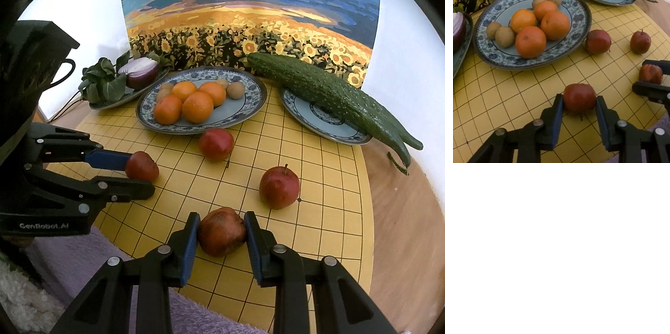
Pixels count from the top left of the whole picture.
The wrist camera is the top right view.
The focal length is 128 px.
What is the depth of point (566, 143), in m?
0.108
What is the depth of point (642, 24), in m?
0.210
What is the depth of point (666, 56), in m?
0.181
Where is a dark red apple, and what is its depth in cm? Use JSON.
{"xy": [579, 98], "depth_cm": 10.4}
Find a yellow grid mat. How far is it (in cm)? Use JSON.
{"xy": [504, 96], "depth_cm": 12.0}
